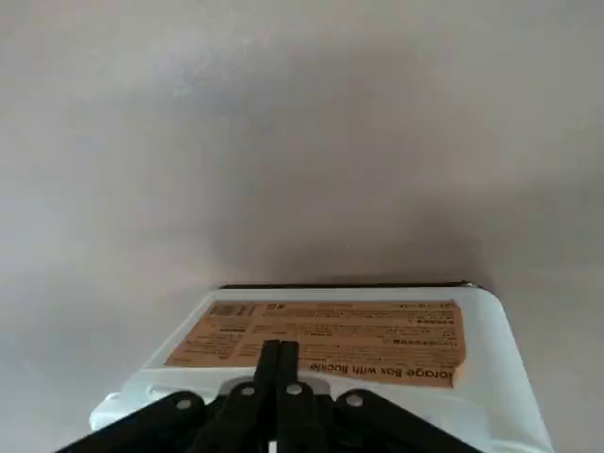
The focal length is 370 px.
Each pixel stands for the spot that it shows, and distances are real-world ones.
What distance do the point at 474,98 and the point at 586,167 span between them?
6.1 cm

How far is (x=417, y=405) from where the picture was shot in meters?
0.140

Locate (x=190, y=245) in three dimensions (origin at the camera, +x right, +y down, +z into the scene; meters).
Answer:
(-0.082, 0.013, 0.264)

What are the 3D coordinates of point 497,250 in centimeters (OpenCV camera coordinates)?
(10.7, 1.2, 19.9)

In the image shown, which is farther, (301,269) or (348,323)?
(301,269)

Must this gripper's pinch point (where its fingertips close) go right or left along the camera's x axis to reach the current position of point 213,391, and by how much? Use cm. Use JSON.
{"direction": "left", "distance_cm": 3.2}

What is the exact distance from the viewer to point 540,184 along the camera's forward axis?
0.177 metres

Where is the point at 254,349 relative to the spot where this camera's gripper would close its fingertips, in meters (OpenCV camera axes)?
(-0.017, 0.009, 0.036)

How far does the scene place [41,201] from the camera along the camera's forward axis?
0.941 ft

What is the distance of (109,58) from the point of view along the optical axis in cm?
21.0

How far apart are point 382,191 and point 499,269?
3.14 inches

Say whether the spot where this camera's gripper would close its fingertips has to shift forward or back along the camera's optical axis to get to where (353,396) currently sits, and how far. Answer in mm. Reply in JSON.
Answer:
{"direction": "back", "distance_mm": 53}

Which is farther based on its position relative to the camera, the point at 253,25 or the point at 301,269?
the point at 301,269

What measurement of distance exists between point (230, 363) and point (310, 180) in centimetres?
10.8

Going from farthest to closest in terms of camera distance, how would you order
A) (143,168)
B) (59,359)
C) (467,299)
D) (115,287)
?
(59,359), (115,287), (143,168), (467,299)

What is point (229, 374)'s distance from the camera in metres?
0.175

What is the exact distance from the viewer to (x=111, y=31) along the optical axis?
0.663 ft

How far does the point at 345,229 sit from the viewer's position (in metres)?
0.221

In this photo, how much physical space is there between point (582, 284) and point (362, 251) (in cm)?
11.9

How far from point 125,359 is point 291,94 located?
0.315 m

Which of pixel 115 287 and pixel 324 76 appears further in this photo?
pixel 115 287

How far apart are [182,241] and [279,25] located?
0.517 ft

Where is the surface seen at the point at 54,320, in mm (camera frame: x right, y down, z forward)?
(-252, 94, 367)

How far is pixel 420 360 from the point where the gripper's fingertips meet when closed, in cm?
6.3

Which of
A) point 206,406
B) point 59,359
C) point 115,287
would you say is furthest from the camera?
point 59,359

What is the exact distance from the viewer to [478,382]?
0.148m

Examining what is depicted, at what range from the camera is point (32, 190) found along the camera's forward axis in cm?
28.3
